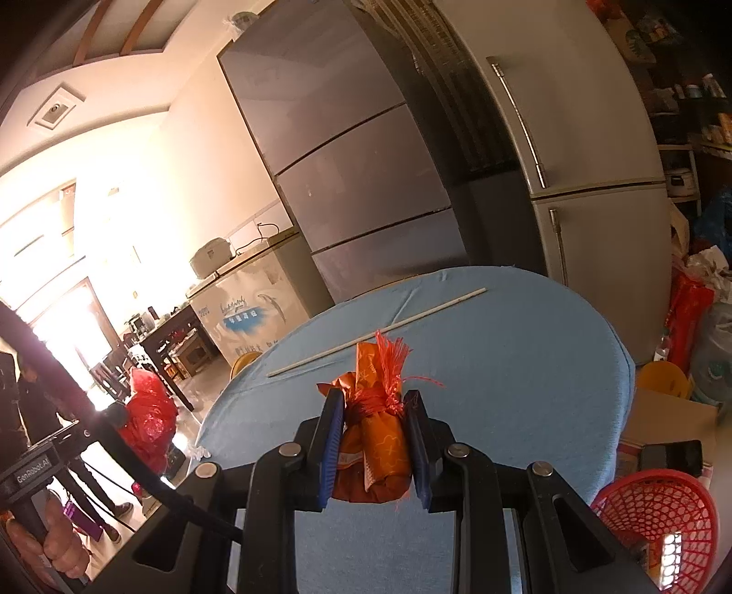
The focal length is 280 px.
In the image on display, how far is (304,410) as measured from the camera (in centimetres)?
49.5

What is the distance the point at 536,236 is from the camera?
1252mm

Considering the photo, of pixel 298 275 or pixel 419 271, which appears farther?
pixel 298 275

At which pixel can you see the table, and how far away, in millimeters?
(503, 366), 382 millimeters

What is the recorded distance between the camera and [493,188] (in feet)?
4.02

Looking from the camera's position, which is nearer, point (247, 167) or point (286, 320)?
point (286, 320)

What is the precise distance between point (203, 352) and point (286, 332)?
8.384 feet

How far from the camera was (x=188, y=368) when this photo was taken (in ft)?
10.17

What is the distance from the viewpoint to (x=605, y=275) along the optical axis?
2.142 ft

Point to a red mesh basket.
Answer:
(659,507)

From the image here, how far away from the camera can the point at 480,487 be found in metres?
0.06

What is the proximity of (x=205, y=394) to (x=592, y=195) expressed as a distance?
3190mm

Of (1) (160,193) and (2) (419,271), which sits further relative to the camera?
(1) (160,193)

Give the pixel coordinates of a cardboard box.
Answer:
(664,421)

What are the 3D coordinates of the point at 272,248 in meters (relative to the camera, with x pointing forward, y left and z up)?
(1.210, 0.449, 0.331)

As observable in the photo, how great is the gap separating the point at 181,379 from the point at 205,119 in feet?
10.49

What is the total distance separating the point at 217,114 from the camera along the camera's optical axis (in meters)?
1.52

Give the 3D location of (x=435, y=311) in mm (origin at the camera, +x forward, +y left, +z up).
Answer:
(613, -143, 21)

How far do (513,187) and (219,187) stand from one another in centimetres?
213.6

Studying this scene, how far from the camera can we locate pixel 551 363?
1.104 feet
